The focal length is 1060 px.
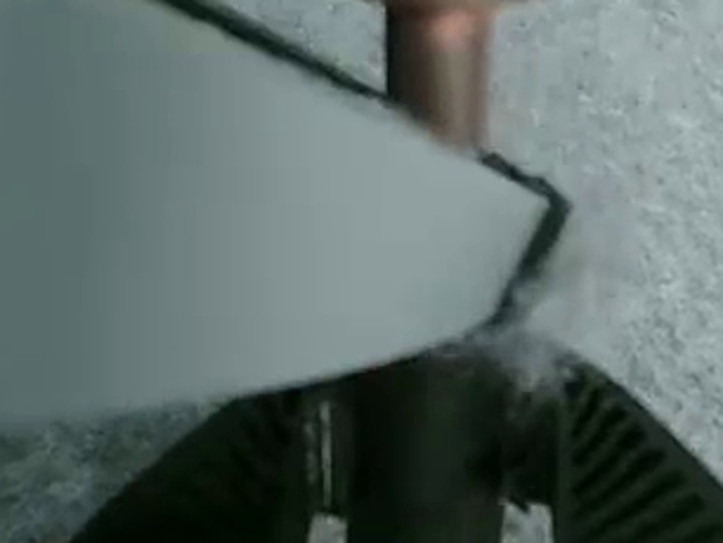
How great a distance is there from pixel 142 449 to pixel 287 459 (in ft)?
0.356

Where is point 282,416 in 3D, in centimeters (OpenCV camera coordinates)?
(-0.8, 1.5, 11.2)

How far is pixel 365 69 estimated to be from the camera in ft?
0.995

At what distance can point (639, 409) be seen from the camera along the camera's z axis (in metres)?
0.112

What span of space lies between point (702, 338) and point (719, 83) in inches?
5.30

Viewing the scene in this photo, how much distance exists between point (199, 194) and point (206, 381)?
0.011m

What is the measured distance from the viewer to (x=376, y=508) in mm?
122

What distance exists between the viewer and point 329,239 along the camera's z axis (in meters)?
0.066

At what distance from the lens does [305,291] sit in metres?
0.066

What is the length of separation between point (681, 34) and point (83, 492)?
0.950ft

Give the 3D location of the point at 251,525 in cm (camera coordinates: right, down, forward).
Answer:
(-0.9, 2.2, 9.7)

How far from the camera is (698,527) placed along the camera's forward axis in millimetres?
94

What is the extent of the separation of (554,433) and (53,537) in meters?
0.109

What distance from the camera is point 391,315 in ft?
0.250

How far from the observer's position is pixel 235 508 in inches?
3.91

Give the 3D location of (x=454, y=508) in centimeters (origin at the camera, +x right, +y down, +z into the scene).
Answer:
(1.0, 2.6, 12.1)

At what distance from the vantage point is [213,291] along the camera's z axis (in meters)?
0.059
